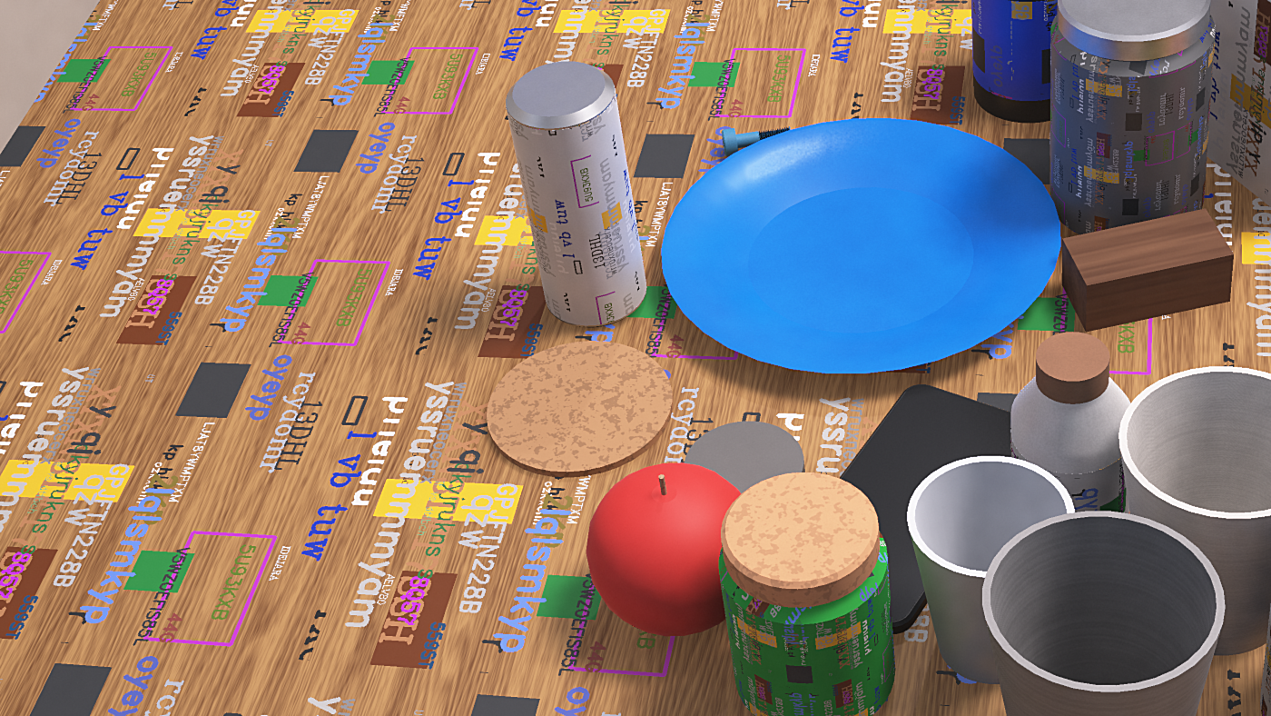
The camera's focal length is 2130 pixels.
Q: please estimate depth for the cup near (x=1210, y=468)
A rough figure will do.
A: 90 cm.
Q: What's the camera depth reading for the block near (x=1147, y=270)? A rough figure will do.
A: 103 cm.
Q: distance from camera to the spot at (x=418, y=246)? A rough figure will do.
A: 116 cm.
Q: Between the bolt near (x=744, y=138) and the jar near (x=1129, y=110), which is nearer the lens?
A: The jar.
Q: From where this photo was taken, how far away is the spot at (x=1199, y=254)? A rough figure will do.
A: 103 cm.
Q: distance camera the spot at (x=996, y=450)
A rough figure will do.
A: 98 cm.
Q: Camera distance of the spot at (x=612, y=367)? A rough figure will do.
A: 106 cm.
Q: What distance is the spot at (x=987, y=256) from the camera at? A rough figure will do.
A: 109 cm.
